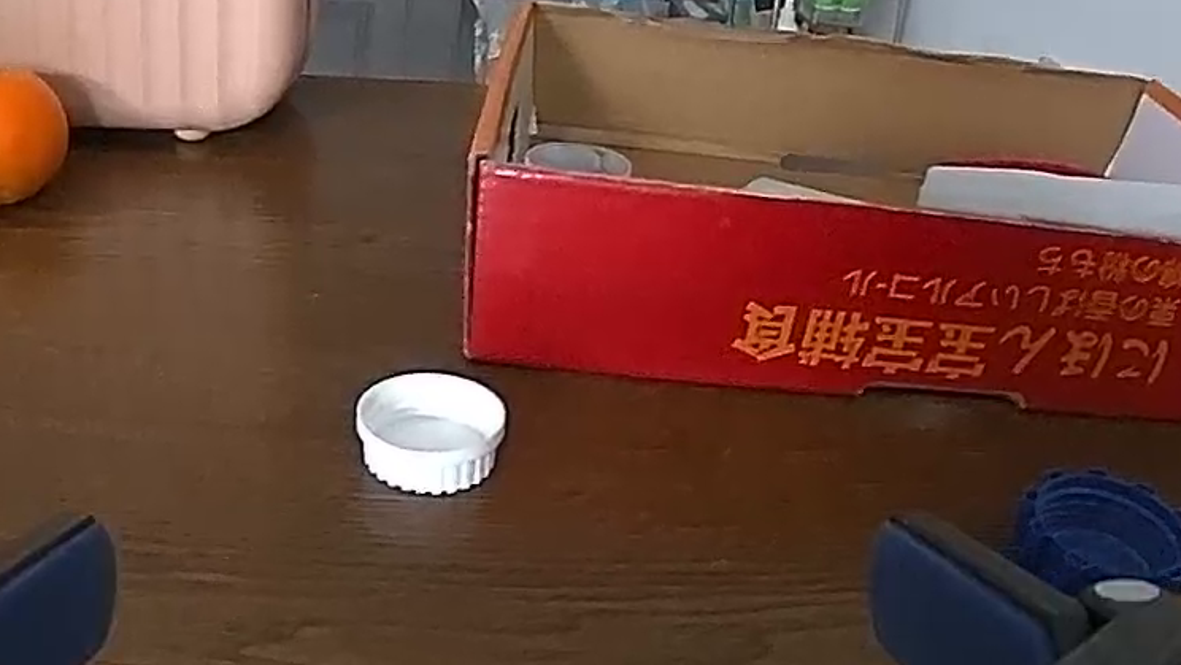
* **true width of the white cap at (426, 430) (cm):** 4
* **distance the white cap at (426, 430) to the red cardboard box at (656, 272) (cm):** 9
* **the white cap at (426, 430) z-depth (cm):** 32
